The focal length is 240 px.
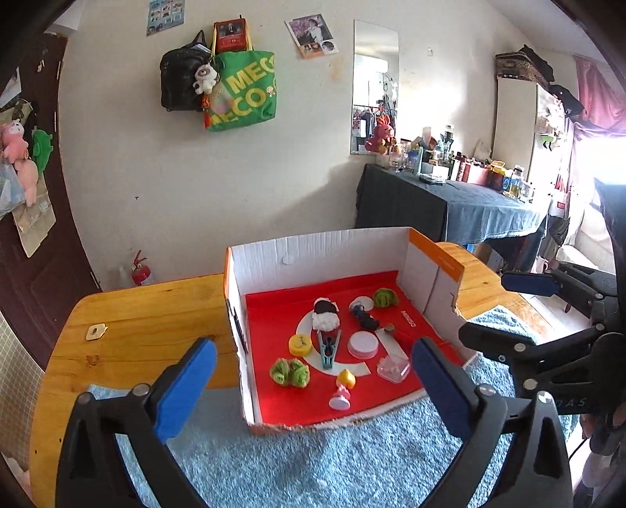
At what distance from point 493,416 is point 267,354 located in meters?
0.27

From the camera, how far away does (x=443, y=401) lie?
7.3cm

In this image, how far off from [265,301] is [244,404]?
18.1 cm

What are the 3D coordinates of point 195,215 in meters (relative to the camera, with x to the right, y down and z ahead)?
(-0.649, -0.305, 1.175)

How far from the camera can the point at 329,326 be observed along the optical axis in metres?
0.30

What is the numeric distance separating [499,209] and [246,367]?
1178mm

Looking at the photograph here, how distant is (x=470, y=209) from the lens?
31.28 inches

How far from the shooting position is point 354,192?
136.4 centimetres

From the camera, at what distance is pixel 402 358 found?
26.0 cm

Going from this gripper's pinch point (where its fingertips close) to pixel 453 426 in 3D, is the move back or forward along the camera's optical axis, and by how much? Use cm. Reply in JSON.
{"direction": "back", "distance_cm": 6.8}

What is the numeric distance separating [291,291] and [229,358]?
13.4cm

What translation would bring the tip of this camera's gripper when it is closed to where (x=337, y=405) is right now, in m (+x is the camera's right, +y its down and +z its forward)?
(0.024, 0.101, 0.084)

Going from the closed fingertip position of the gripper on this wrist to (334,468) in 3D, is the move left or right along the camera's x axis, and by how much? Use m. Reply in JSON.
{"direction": "right", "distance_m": 0.020}

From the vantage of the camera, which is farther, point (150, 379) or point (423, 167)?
point (423, 167)

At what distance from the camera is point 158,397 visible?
0.06 meters

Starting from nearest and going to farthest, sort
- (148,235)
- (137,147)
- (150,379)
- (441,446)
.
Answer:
(441,446), (150,379), (137,147), (148,235)

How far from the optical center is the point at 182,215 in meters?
1.15

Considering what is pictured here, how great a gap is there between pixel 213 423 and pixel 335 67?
56.35 inches

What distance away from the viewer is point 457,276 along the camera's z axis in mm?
264

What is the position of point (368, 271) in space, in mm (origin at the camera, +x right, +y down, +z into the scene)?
(89, 0, 382)

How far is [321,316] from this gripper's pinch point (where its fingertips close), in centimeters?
17.8

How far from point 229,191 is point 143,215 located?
1.726 feet

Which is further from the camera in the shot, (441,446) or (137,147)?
(137,147)

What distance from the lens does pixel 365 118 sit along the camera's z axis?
44.18 inches

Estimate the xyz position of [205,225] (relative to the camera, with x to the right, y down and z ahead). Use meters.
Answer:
(-0.603, -0.257, 1.220)

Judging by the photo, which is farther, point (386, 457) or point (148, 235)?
point (148, 235)

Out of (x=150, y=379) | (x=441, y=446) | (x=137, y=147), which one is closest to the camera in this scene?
(x=441, y=446)
